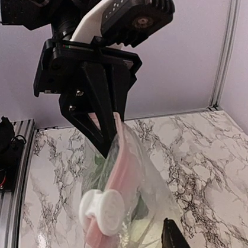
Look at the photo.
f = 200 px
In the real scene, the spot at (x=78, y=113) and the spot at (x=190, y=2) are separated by 60 centimetres, point to point.
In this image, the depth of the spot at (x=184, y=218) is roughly 40 centimetres.
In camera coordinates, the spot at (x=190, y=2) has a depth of 56 centimetres.
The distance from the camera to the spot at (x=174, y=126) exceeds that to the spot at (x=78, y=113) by 47 centimetres.
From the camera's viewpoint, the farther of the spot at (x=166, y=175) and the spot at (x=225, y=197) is the spot at (x=166, y=175).
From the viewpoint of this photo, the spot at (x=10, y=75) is 60 centimetres away.
